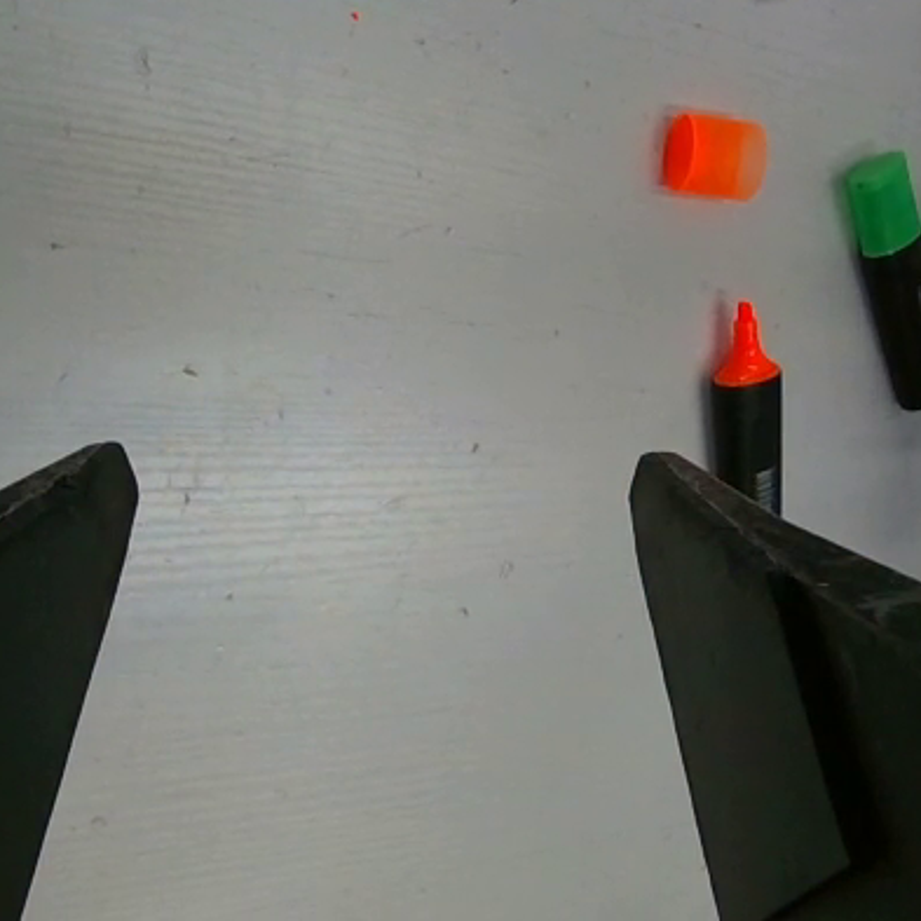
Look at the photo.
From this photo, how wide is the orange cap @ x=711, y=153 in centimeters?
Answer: 2.7
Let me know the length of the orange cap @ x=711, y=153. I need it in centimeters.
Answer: 3.8
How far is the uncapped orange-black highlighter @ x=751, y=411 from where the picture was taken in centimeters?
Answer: 32.3
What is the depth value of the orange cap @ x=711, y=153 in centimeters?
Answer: 30.0
